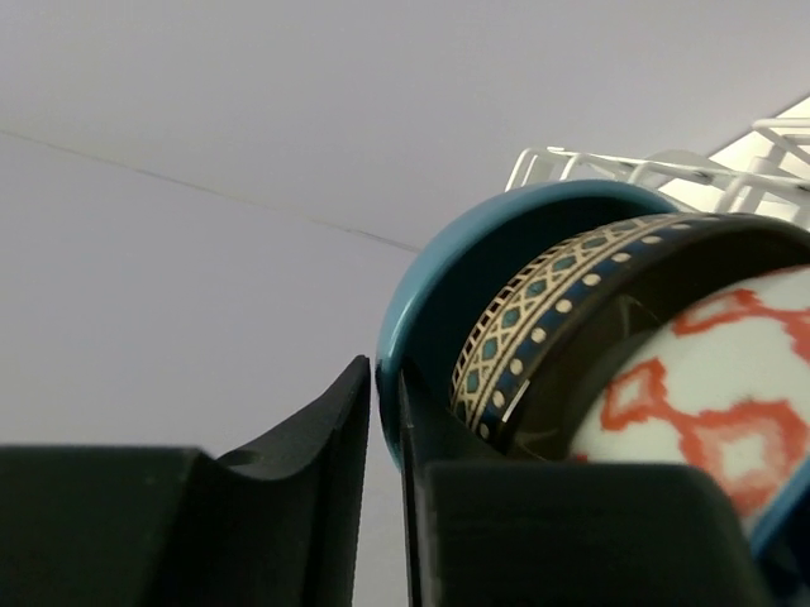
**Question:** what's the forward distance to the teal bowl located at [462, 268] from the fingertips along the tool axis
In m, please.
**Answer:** 0.014

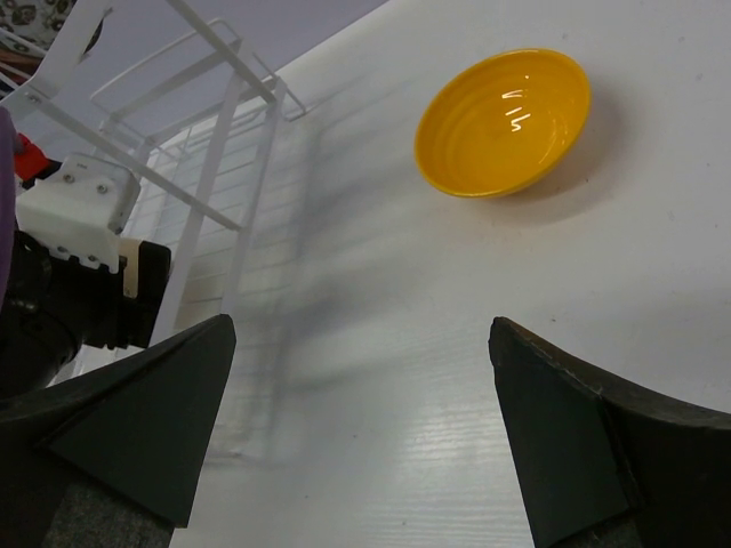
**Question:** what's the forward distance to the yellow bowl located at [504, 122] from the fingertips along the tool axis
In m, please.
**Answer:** 0.239

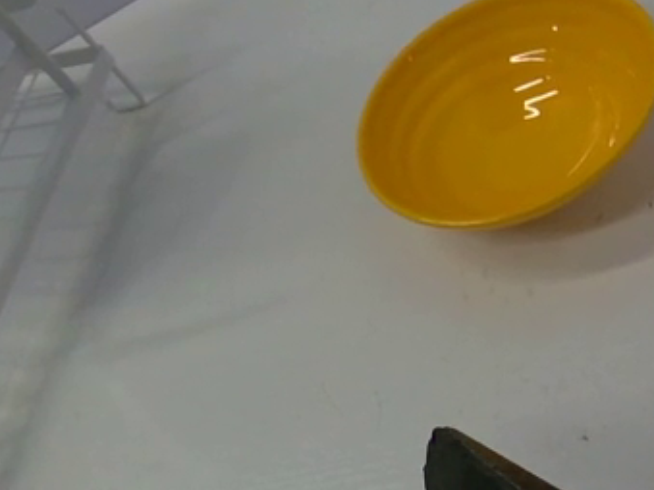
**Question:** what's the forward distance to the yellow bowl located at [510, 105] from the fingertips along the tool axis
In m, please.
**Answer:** 0.238

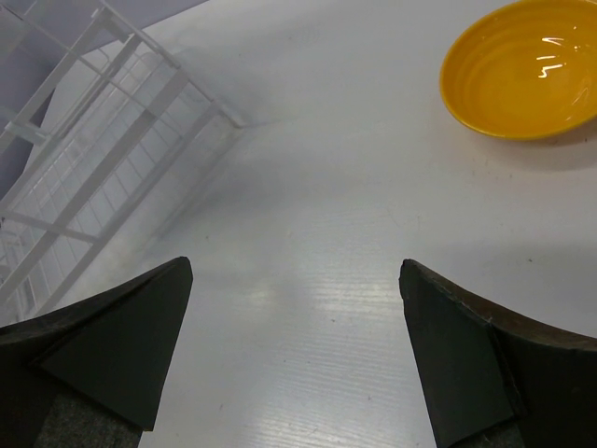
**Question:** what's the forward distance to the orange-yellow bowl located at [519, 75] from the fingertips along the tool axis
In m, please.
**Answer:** 0.214

